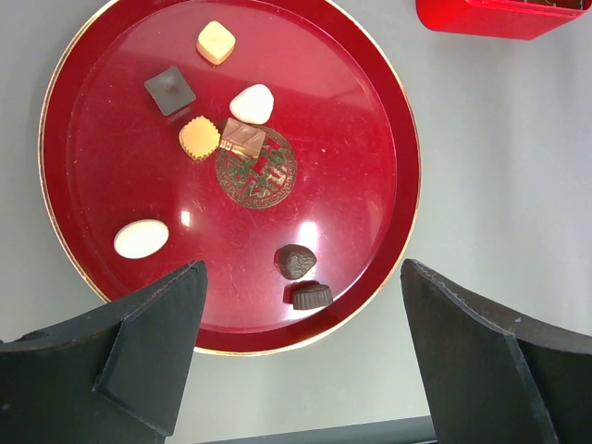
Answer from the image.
To find the dark square in a copy of this photo flipped top-to-bottom, should you look on the right or left? Answer: Left.
Suppose a hand presses on the camera-view left side of the dark square and shoves it sideways; will the dark square go toward the gripper or away from the gripper? Answer: Toward the gripper.
